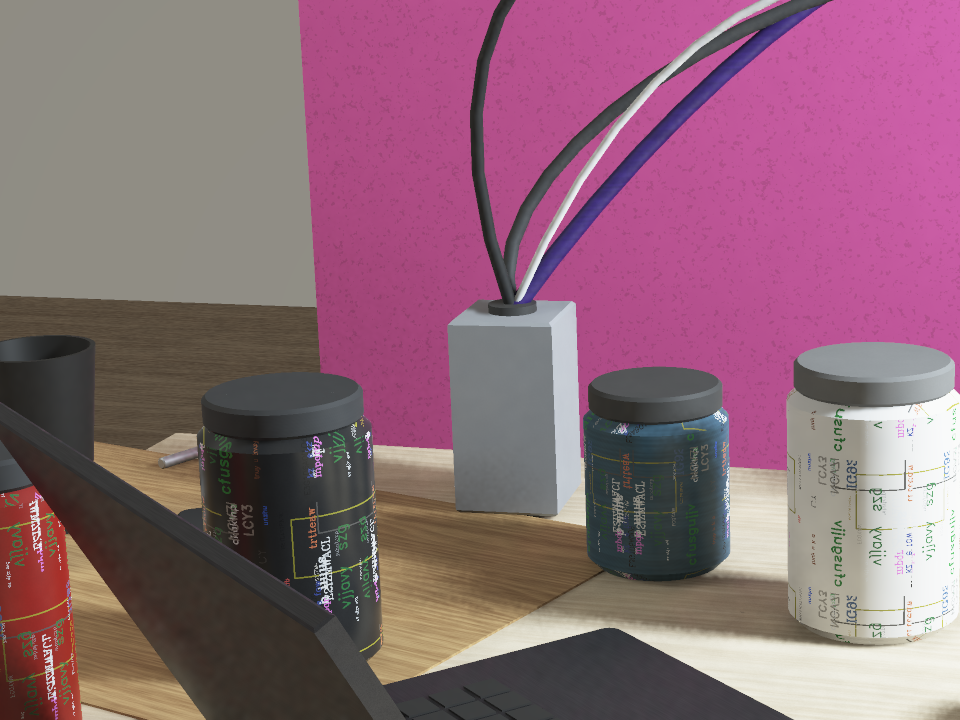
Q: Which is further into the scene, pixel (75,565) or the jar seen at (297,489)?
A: Pixel (75,565).
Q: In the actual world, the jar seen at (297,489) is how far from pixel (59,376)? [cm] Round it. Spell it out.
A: Thirty centimetres.
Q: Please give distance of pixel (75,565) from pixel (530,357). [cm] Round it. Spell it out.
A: Twenty-nine centimetres.
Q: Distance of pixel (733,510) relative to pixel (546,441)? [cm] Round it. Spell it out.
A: Twelve centimetres.
